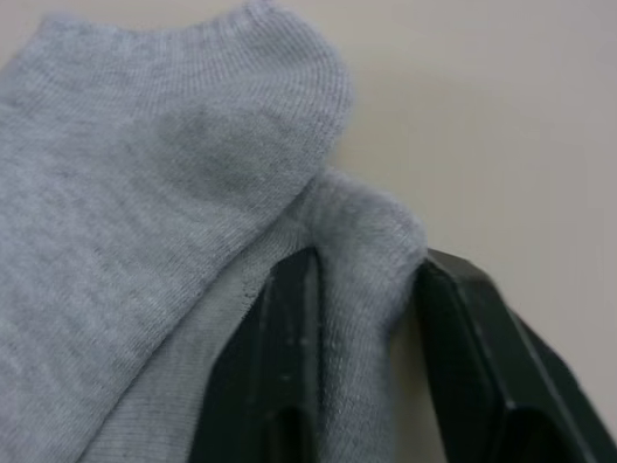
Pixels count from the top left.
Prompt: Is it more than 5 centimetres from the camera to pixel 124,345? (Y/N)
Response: Y

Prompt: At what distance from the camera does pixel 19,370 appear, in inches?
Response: 3.0 inches

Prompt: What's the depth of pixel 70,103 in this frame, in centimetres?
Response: 10.3 centimetres

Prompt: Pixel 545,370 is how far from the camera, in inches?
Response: 2.4 inches

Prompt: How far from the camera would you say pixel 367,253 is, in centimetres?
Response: 8.1 centimetres

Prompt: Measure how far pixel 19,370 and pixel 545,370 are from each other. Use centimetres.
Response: 8.2 centimetres

